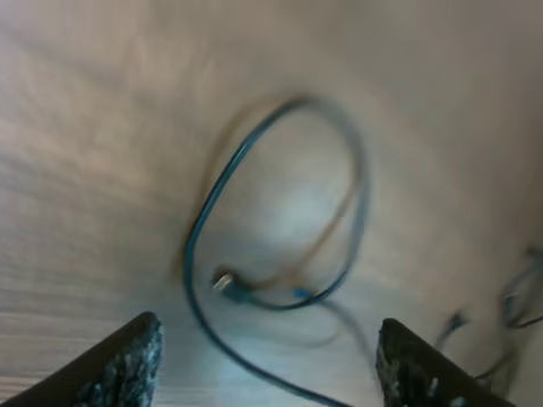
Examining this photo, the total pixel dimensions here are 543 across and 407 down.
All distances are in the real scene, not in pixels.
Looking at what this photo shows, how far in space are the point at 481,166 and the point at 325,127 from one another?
0.264m

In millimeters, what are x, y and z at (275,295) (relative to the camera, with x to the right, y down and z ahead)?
(3, 78, 309)

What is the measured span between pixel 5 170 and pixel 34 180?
0.013 m

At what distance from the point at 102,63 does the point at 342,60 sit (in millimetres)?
170

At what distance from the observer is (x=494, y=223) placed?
510 millimetres

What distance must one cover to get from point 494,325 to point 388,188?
450 millimetres

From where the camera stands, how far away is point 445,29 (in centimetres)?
33.3

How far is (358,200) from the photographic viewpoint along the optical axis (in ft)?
1.091

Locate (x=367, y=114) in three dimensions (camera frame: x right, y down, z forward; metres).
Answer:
(0.081, -0.075, 0.308)

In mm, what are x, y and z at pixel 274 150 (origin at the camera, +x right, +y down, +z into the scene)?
(2, -38, 266)

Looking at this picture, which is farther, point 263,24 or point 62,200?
point 263,24

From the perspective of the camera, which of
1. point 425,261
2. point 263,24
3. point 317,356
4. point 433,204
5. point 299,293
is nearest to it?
point 263,24

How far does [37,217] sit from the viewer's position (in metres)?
0.194

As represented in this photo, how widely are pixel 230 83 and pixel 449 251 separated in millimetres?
365

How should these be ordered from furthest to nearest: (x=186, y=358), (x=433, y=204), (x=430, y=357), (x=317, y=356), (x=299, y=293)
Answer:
(x=433, y=204)
(x=317, y=356)
(x=299, y=293)
(x=186, y=358)
(x=430, y=357)

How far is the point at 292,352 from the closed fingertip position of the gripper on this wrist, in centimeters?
27.0

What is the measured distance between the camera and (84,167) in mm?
199

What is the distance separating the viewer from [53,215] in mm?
198

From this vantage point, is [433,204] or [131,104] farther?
[433,204]

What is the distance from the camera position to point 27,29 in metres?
0.170

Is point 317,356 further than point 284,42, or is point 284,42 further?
point 317,356

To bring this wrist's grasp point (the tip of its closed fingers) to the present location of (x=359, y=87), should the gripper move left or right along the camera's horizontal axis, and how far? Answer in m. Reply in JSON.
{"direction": "right", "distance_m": 0.071}

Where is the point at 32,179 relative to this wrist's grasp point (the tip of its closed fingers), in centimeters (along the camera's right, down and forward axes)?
(-12.2, -4.6, 9.2)

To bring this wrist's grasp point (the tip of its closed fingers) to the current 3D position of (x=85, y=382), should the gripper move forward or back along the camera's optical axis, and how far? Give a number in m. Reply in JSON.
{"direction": "back", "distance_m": 0.035}

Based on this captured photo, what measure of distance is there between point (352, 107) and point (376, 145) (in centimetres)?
4.7

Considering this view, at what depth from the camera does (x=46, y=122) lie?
184 millimetres

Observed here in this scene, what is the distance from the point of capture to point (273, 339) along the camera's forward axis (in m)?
0.323
